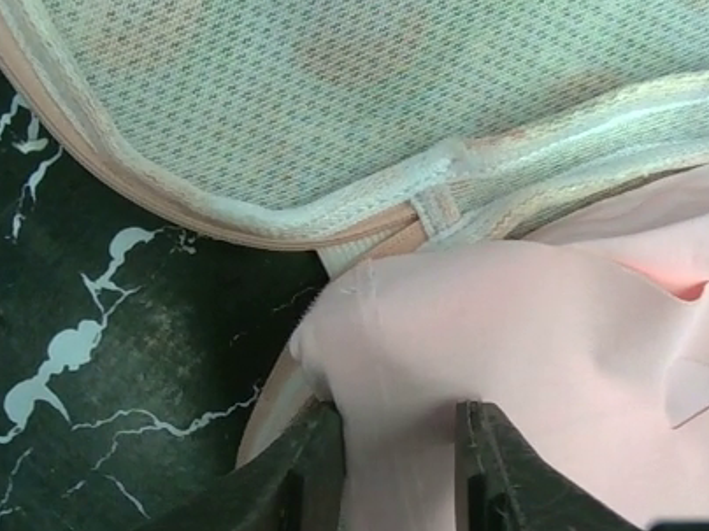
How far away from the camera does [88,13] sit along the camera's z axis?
0.540ft

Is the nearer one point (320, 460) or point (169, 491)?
point (320, 460)

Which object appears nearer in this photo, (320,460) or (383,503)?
(320,460)

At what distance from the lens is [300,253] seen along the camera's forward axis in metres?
0.175

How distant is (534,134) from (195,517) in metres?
0.107

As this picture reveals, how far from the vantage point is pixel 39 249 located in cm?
17.1

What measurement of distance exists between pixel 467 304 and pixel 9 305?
9.8cm

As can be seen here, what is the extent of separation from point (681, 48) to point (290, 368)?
0.382 feet

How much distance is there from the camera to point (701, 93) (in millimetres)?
160

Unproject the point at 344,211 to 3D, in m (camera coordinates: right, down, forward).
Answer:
(-0.002, -0.011, 0.164)

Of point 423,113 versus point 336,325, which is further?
point 423,113

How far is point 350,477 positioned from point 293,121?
78 mm

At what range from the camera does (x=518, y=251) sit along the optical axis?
154 mm

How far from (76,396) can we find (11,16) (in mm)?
79

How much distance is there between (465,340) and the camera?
0.154 metres

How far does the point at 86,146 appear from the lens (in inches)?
6.22

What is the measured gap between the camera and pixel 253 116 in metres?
0.171

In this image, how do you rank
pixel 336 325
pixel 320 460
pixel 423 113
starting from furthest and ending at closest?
1. pixel 423 113
2. pixel 336 325
3. pixel 320 460

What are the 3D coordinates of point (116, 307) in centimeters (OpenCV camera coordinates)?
(-5.2, 1.0, 17.4)

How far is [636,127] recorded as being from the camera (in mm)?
160

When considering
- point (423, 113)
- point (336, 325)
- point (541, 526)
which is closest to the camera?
point (541, 526)

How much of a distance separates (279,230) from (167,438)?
5.7cm

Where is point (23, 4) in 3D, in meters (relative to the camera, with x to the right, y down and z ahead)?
(-0.059, -0.047, 0.149)
